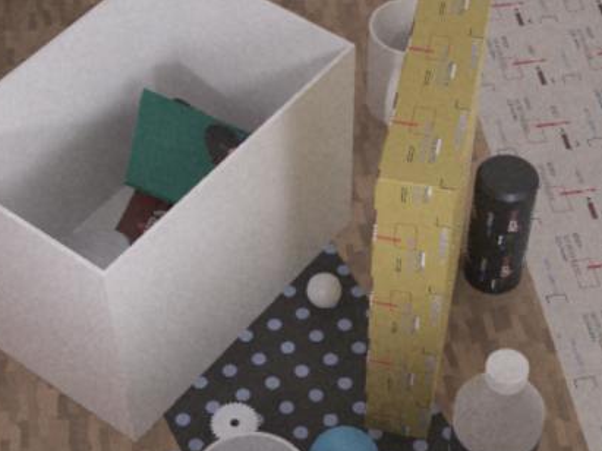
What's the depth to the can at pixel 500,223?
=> 117cm.
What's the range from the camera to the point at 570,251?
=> 236cm.
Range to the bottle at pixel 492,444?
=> 100cm.
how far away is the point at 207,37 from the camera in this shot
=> 126cm.
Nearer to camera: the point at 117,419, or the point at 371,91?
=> The point at 117,419.
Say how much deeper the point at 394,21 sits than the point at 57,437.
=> 22cm.
